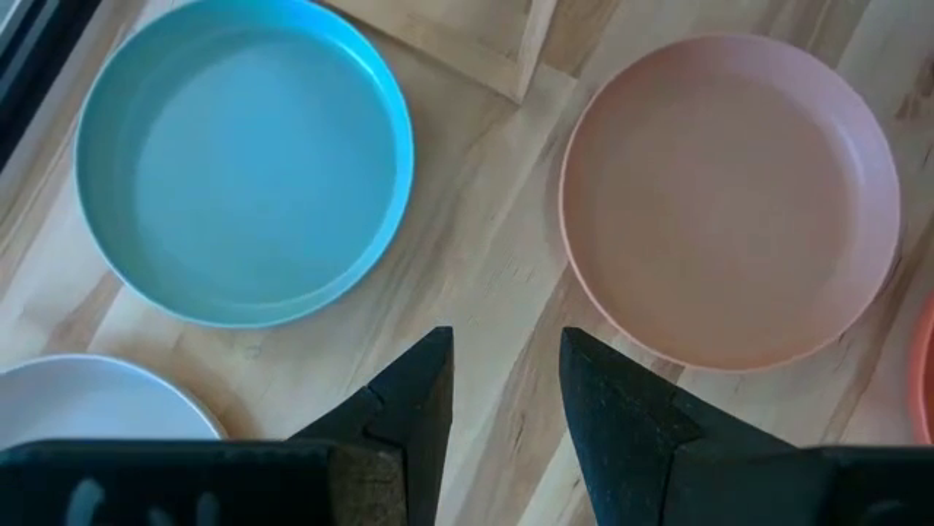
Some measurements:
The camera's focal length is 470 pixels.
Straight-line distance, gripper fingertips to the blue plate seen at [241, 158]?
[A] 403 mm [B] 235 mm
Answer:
[B]
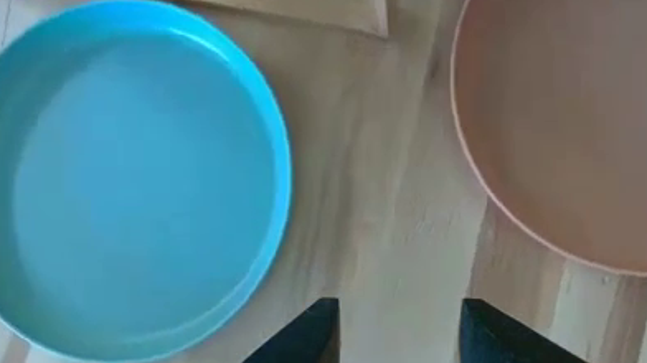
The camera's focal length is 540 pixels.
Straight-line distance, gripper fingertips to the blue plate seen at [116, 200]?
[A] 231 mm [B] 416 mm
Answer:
[A]
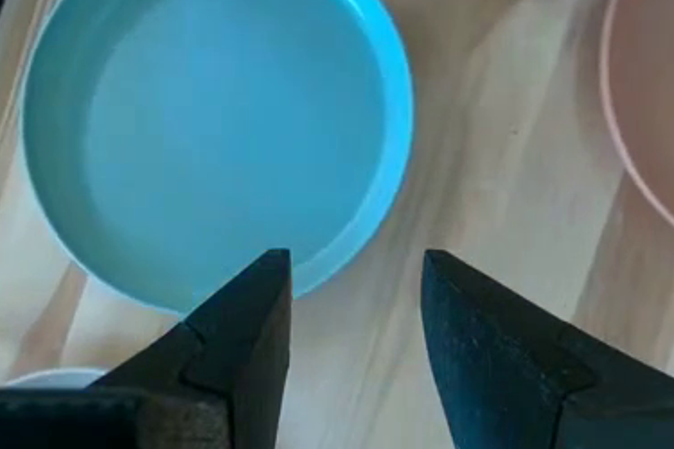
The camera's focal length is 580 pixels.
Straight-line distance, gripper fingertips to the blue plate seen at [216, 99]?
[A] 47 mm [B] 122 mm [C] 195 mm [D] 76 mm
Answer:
[C]
